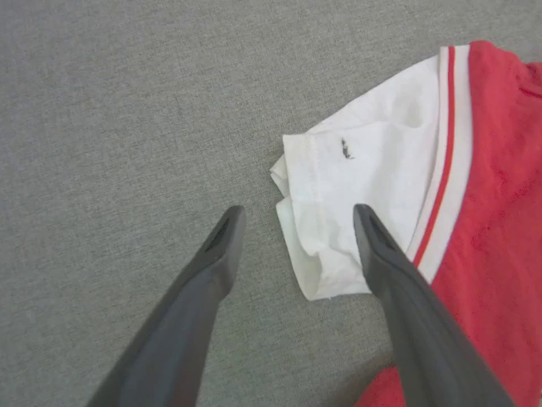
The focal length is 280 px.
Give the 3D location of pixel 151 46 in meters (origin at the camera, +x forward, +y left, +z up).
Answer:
(0.170, 0.074, 0.098)

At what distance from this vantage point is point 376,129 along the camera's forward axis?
0.492 feet

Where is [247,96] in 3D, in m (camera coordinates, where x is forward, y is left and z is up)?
(0.165, 0.014, 0.065)

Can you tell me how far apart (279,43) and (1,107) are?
17.4 centimetres

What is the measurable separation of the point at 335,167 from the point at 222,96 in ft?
0.262

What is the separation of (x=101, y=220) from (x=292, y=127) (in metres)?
0.122

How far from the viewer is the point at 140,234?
158mm

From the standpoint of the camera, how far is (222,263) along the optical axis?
8.5 cm

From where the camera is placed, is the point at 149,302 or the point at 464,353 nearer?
the point at 464,353

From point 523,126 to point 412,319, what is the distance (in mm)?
155

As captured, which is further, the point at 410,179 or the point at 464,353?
the point at 410,179

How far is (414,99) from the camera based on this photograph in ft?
0.502

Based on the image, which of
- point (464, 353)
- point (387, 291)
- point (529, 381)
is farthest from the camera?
point (529, 381)

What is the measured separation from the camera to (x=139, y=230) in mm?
159

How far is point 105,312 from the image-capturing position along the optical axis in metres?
0.156

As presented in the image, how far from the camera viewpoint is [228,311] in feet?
0.512

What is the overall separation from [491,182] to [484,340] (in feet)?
0.266

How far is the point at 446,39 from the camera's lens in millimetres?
169

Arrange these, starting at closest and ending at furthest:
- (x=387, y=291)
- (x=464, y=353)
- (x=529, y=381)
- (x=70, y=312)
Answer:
(x=464, y=353)
(x=387, y=291)
(x=529, y=381)
(x=70, y=312)

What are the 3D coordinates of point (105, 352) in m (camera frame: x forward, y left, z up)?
(0.155, 0.090, -0.081)

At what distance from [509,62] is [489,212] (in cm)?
9.5

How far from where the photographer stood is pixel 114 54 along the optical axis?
0.169m

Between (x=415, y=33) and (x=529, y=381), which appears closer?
(x=529, y=381)
